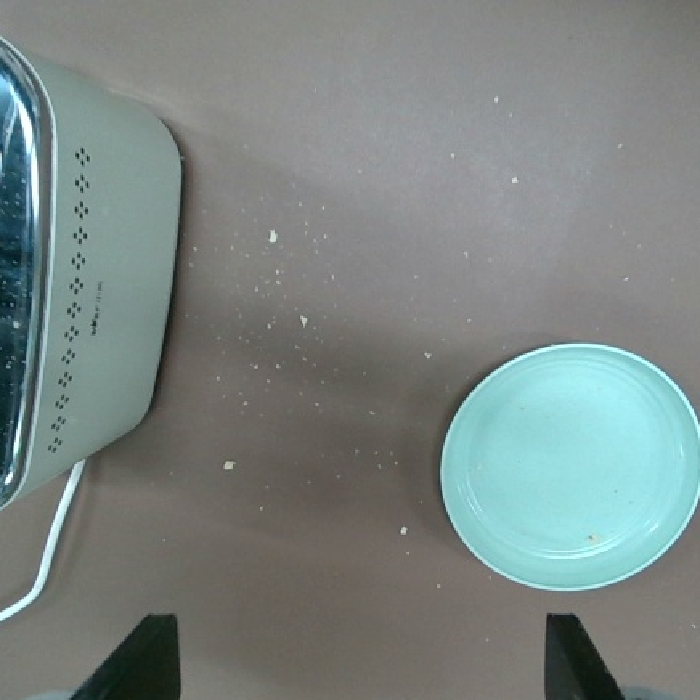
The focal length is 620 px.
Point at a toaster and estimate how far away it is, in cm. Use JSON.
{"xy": [32, 215], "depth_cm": 28.7}
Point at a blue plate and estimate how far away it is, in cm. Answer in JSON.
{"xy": [575, 450], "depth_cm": 48.4}
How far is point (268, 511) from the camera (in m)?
0.512
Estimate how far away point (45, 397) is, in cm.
32.5
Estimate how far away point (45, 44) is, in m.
0.436
